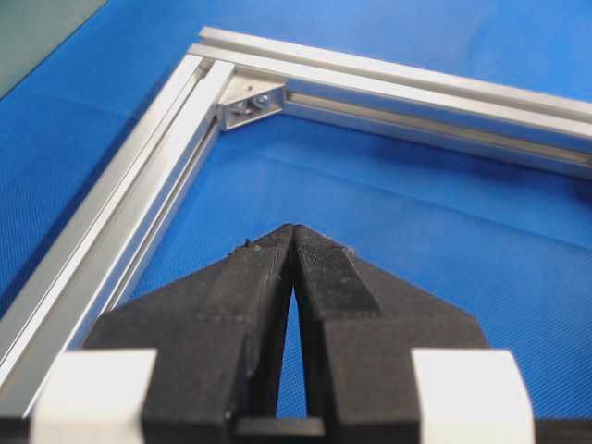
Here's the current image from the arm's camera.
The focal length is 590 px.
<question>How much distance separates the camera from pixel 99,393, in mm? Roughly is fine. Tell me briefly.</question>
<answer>Approximately 64mm.</answer>
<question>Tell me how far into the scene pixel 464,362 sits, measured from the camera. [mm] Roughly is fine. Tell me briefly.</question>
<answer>The depth is 67mm.</answer>
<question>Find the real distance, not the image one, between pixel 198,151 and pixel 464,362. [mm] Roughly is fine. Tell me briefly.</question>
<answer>Just about 259mm.</answer>
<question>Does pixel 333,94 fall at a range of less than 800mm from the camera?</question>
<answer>yes</answer>
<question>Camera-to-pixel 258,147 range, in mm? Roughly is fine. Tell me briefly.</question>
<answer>The camera is 327mm from pixel 258,147.</answer>
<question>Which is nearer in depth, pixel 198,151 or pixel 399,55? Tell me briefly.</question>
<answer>That would be pixel 198,151.</answer>
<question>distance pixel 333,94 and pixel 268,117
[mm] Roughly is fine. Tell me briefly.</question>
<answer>Around 41mm.</answer>
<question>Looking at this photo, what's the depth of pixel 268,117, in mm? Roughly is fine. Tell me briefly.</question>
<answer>Looks like 344mm.</answer>
